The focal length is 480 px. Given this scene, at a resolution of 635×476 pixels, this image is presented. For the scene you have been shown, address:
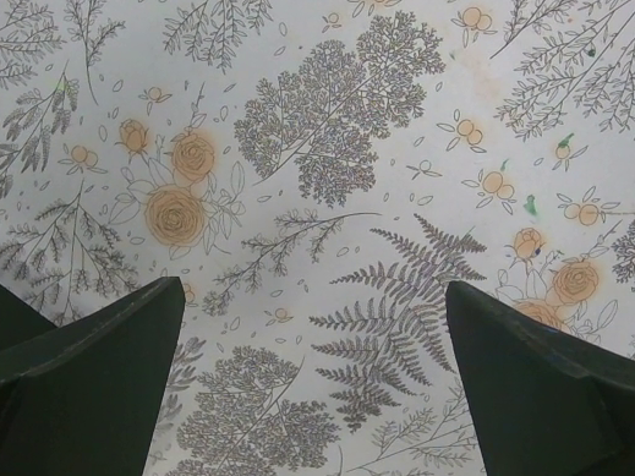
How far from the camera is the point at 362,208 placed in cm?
29.6

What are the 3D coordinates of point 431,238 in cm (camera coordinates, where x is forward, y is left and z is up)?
(29.7, -7.0, 0.0)

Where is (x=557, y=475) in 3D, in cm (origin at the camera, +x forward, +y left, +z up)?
(8.2, -4.1, -4.1)

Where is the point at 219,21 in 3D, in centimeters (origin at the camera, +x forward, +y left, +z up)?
(27.6, 5.7, 12.6)

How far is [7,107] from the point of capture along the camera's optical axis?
299 mm

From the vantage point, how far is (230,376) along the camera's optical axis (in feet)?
1.087

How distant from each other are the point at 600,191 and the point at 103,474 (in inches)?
11.44

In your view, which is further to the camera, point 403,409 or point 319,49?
point 403,409

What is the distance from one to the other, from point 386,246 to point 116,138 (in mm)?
181

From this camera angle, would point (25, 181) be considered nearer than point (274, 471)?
Yes

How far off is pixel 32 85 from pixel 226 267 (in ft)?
0.543

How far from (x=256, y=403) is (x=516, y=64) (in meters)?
0.272

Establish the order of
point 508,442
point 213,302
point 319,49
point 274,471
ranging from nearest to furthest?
point 508,442 → point 319,49 → point 213,302 → point 274,471

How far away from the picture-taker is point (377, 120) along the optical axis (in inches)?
11.13

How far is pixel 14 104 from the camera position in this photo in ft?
0.979

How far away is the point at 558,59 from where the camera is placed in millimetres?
266

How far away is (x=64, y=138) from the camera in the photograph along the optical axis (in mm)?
301

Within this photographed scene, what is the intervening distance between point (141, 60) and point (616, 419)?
11.62 inches

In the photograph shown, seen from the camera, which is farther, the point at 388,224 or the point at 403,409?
the point at 403,409

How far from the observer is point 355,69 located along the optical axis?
27.7 centimetres

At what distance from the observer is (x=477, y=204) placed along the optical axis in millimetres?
290

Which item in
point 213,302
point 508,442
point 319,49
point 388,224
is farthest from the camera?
point 213,302

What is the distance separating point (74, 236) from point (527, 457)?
11.99 inches
